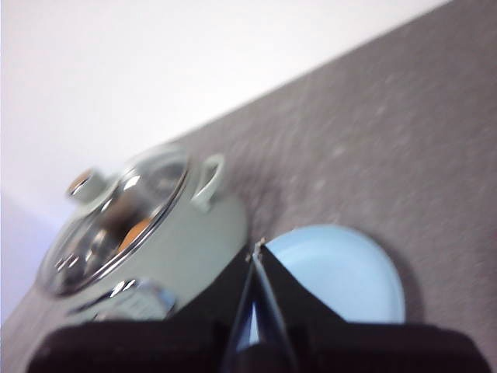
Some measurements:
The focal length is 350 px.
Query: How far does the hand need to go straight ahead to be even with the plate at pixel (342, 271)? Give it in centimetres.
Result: 17.4 cm
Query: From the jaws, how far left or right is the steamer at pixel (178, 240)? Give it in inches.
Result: left 3.1 in
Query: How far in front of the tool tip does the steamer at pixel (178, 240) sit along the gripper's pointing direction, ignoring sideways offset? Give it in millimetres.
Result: 201 mm
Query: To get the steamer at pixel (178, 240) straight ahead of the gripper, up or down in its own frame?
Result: down
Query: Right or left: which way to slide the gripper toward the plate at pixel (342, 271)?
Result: right
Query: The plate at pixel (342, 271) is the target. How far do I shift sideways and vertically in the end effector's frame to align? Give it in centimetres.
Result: right 8.6 cm, down 13.0 cm
